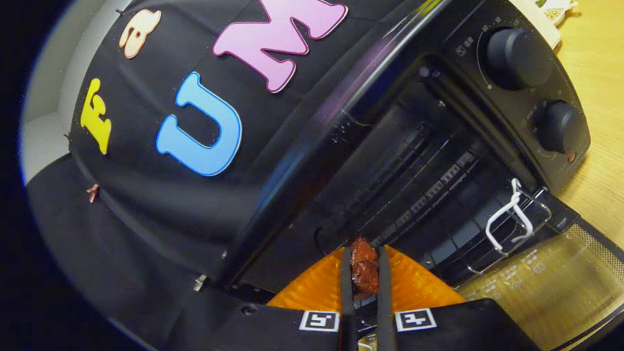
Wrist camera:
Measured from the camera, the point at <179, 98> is 26.1 in away.
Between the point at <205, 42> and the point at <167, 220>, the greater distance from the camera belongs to the point at <167, 220>.
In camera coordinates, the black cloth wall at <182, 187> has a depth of 29.9 in.
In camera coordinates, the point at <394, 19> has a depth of 20.0 in.
